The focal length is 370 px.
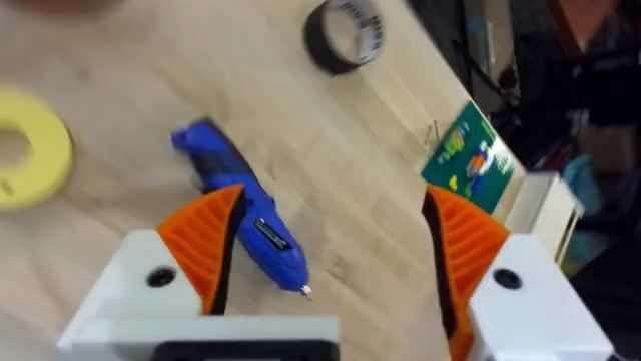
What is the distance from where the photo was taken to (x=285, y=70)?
1.411 feet

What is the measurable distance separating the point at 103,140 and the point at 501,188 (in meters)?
0.596

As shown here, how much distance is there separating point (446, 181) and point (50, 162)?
49.4cm

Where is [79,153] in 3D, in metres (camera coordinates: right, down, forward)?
(-0.221, -0.019, 0.330)

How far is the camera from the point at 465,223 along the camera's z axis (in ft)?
0.492

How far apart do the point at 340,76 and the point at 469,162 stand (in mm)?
271

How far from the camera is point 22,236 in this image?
311 millimetres

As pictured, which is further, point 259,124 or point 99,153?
point 259,124

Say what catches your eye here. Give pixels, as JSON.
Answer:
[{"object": "screwdriver", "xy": [248, 218]}]

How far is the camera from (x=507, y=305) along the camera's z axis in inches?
4.24

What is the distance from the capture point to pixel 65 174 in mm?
313

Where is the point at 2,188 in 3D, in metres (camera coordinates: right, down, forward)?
(-0.257, 0.011, 0.292)

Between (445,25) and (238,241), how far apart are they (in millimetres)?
1939

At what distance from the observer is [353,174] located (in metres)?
0.483

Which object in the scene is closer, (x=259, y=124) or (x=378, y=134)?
(x=259, y=124)

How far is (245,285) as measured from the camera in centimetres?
40.9

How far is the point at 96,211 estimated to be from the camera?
33.8 centimetres

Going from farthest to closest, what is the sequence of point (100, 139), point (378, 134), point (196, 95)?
point (378, 134)
point (196, 95)
point (100, 139)
